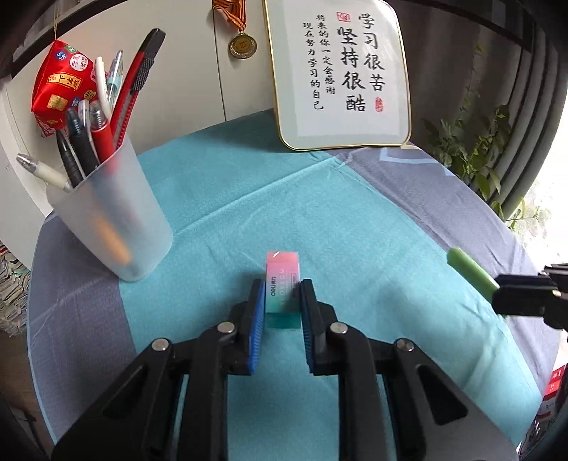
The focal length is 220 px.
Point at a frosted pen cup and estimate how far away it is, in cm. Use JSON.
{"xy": [113, 212], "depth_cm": 10.0}
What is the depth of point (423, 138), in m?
0.591
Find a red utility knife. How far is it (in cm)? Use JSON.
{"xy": [127, 90], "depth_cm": 7.9}
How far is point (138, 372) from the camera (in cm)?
4.9
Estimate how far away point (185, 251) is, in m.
0.160
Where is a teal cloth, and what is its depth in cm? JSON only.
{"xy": [235, 195], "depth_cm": 19.6}
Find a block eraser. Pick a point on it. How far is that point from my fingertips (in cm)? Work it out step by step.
Where the fingertips would meet: pixel (284, 288), depth ≈ 13.1 cm
Block eraser: pixel (283, 265), depth ≈ 12.7 cm
Forward = object depth - fingertip depth = 12.7 - 13.1 = -0.4 cm
Right of the fingertips ≈ -0.1 cm
Down from the fingertips ≈ -1.5 cm
Straight-line distance = √(forward² + right² + down²) = √((-0.4)² + (-0.1)² + (-1.5)²) = 1.6 cm
